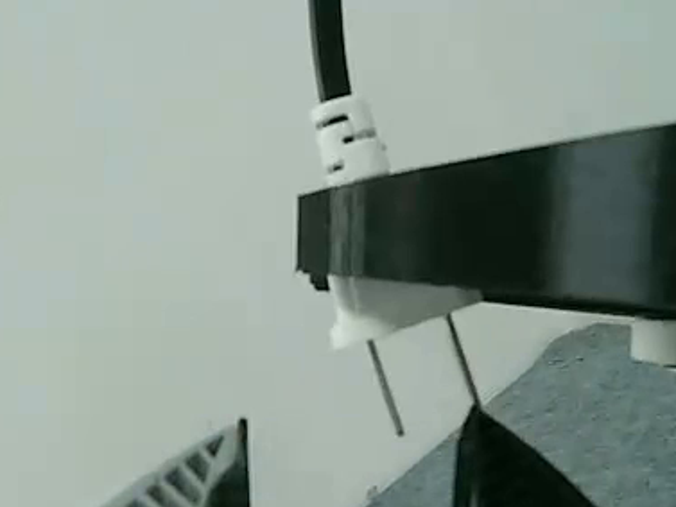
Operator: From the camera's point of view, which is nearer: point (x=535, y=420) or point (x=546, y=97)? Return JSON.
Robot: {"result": "point (x=535, y=420)"}
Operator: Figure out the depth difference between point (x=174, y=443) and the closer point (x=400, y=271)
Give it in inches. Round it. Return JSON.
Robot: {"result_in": 18}
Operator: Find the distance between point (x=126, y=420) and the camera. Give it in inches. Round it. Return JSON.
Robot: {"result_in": 22}
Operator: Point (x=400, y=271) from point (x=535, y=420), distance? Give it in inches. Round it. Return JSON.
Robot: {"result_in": 24}
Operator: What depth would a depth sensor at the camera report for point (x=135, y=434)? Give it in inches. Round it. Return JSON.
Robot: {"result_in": 22}
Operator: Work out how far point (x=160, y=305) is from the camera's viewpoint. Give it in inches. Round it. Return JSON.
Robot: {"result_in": 23}
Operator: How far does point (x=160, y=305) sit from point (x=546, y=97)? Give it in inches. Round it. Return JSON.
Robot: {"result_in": 18}
